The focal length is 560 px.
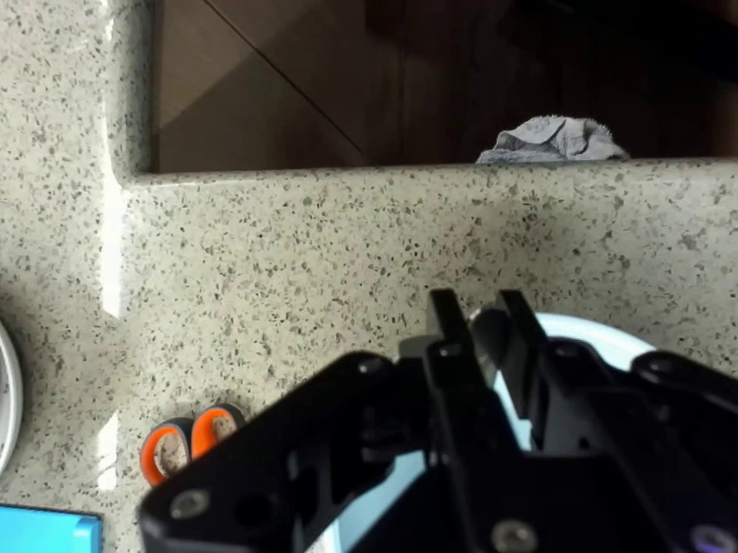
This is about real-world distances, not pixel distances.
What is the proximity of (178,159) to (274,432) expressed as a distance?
1.317 ft

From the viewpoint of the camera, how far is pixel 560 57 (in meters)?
1.144

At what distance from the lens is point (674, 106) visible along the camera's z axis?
1084mm

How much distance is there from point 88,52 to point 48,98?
4.2 cm

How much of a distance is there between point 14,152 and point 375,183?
0.834 feet

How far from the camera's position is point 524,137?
1.383ft

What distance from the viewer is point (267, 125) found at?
0.642 m

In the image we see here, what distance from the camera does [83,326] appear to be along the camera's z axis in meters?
0.376

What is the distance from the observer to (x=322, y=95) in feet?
2.829

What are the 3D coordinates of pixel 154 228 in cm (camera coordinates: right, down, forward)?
(-13.8, -3.1, 36.6)

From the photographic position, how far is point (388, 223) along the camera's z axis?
1.090ft

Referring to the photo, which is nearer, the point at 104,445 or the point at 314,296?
the point at 314,296

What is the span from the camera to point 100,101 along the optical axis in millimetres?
377

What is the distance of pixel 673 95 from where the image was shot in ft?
3.559

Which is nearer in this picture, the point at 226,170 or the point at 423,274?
the point at 423,274

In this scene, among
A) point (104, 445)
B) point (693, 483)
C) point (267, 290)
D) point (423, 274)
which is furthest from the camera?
point (104, 445)

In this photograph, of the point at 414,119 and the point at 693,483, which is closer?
the point at 693,483

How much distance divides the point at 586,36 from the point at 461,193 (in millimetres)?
999

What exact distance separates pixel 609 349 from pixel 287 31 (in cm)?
62.2

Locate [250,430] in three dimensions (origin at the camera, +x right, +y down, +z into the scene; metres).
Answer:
(-0.021, 0.027, 0.101)

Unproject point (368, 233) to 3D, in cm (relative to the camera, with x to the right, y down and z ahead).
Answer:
(0.0, -2.5, 33.5)

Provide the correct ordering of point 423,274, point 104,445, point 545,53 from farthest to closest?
point 545,53, point 104,445, point 423,274

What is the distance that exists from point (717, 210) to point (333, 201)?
210 millimetres
